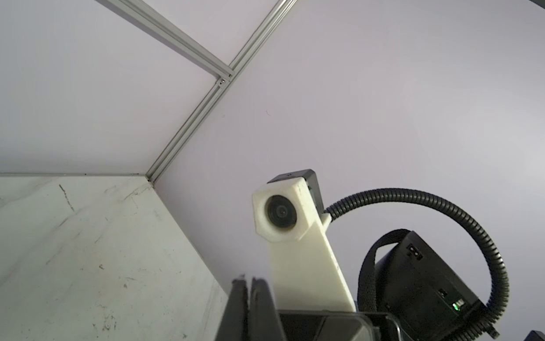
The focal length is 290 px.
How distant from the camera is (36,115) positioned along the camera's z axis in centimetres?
51.1

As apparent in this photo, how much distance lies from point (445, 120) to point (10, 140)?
89.9 centimetres

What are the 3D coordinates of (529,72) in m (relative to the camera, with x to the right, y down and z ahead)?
(0.544, -0.199, 0.648)

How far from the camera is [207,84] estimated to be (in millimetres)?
829

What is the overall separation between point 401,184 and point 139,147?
0.68m

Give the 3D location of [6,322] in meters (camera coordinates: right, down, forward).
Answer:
(-0.352, 0.186, 0.394)

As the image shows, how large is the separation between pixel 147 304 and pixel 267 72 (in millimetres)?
598

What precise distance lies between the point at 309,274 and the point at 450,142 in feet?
2.13

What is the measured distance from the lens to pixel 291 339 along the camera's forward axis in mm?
174

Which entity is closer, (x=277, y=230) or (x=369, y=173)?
(x=277, y=230)

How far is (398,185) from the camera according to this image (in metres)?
0.73

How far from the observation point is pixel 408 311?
227mm

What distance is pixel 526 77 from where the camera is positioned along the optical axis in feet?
2.13

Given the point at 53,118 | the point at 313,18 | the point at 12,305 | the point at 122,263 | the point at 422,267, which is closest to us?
the point at 422,267

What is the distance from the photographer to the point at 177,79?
717 mm

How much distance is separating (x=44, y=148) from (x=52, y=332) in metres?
0.33

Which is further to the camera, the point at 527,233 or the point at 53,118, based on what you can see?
the point at 527,233

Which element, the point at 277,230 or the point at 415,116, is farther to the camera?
the point at 415,116

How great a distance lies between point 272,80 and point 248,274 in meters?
0.51

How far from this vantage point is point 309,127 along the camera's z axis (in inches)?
31.16

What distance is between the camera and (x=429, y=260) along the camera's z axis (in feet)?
0.74

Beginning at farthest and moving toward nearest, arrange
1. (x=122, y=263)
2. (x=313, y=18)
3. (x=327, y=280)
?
(x=313, y=18)
(x=122, y=263)
(x=327, y=280)

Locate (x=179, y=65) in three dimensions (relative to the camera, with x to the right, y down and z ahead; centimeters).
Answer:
(-22.9, -24.2, 68.8)
